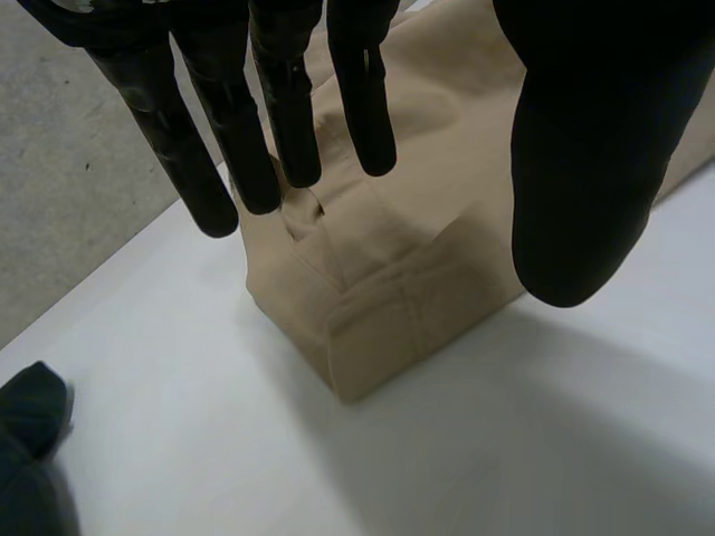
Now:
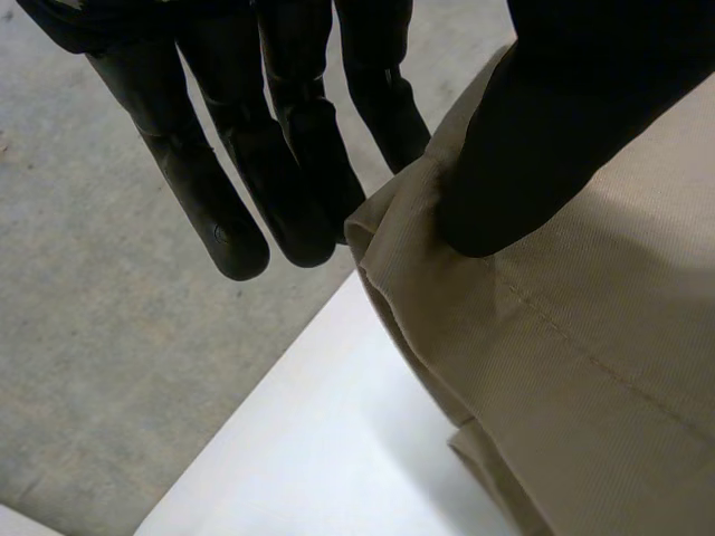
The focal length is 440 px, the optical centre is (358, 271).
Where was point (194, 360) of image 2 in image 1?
[28, 228]
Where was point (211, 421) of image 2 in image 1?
[43, 296]
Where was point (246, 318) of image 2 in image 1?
[94, 194]
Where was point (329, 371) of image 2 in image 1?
[171, 246]
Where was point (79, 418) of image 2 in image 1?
out of view
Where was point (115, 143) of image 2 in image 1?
out of view
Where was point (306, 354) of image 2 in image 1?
[155, 235]
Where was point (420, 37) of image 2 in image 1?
out of view
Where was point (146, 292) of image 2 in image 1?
out of view
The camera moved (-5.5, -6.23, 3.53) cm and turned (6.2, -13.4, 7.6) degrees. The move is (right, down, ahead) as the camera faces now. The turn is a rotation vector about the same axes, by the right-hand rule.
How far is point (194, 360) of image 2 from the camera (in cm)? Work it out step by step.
Match in image 1: (28, 228)
Lens distortion: small
Corrected for the turn = (28, 228) rotated by (-6.2, 13.4, -7.6) degrees = (167, 310)
Shift in y = 310 - 360 = -50 px
Pixels from centre = 310 - 271 = 39 px
Depth = (focal length × move down - pixels from centre × move ahead) / shift = (440 × (-6.23) - 39 × 3.53) / (-50) = (-2741.2 - 137.67) / (-50) = -2878.87 / (-50) = 57.6 cm
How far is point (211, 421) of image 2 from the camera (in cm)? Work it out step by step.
Match in image 1: (43, 296)
Lens distortion: small
Corrected for the turn = (43, 296) rotated by (-6.2, 13.4, -7.6) degrees = (183, 369)
Shift in y = 369 - 421 = -52 px
Pixels from centre = 369 - 271 = 98 px
Depth = (focal length × move down - pixels from centre × move ahead) / shift = (440 × (-6.23) - 98 × 3.53) / (-52) = (-2741.2 - 345.94) / (-52) = -3087.14 / (-52) = 59.4 cm
